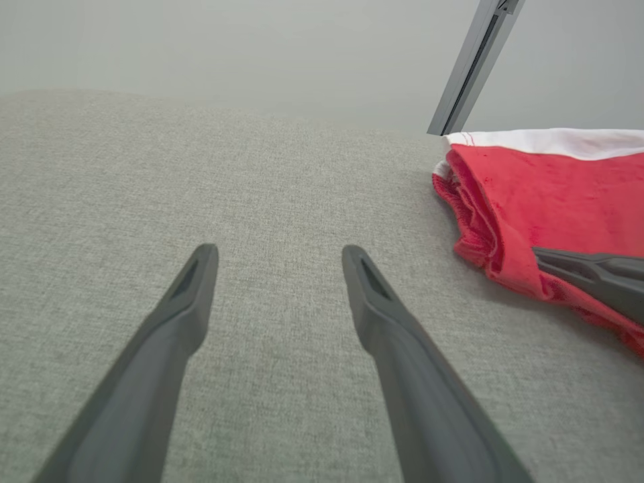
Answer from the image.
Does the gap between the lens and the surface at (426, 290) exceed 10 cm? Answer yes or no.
Yes.
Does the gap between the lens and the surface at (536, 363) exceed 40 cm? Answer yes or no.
No.
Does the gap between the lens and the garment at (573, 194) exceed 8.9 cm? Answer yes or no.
Yes.
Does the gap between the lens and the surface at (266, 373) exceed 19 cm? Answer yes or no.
No.
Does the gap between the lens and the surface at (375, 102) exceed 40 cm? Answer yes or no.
Yes.
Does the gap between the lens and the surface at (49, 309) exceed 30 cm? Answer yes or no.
No.
